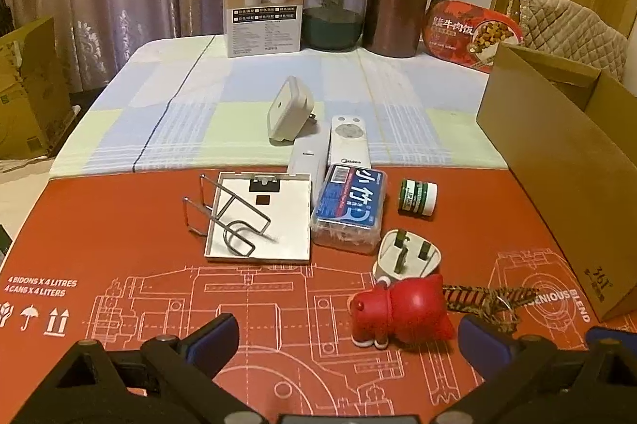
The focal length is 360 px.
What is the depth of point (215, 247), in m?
0.29
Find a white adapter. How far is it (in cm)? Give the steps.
Location: (290, 111)
Opposite edges: (272, 139), (306, 85)
Span in pixels = sqrt((306 - 272)**2 + (139 - 85)**2) = 64 px
Real span ~ 7.1 cm
Depth = focal length * real span / span in pixels = 360 * 7.1 / 64 = 39.9 cm
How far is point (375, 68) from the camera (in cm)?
57.6
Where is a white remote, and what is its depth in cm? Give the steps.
Location: (349, 148)
Opposite edges: (330, 139), (367, 142)
Span in pixels = sqrt((367 - 330)**2 + (142 - 139)**2) = 37 px
Real span ~ 4.1 cm
Depth = focal length * real span / span in pixels = 360 * 4.1 / 37 = 39.9 cm
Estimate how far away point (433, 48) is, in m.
0.65
